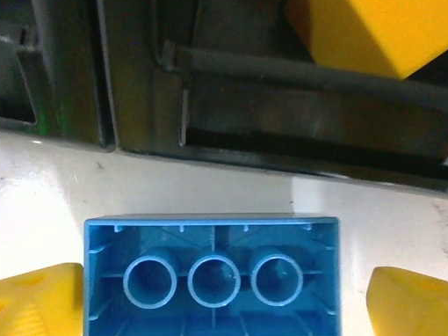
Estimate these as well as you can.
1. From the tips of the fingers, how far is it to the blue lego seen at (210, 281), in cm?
0.5 centimetres
